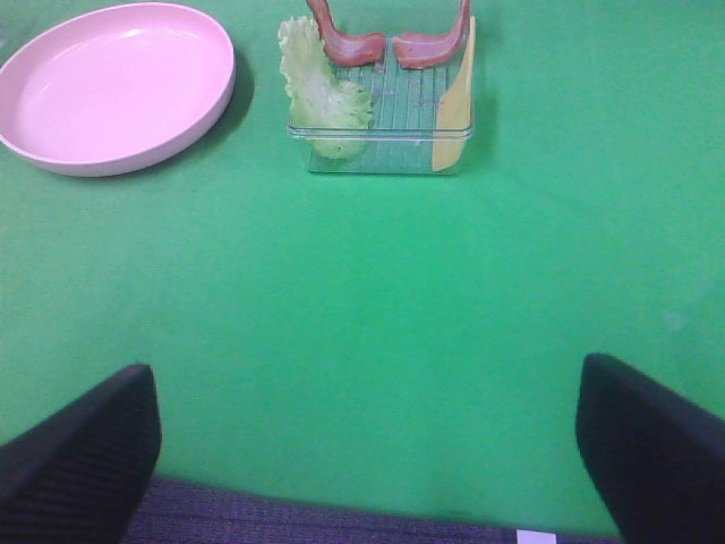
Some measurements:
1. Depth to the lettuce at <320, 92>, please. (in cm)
45.2 cm
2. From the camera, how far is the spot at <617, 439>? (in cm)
10.5 cm
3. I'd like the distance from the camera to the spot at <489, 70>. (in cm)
47.8 cm
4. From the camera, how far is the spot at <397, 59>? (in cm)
49.8 cm
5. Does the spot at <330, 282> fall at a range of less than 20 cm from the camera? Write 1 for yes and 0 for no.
0
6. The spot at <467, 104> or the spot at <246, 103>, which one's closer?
the spot at <467, 104>
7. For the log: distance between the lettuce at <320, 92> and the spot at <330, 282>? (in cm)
16.6 cm
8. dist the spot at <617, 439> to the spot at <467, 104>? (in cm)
31.4 cm
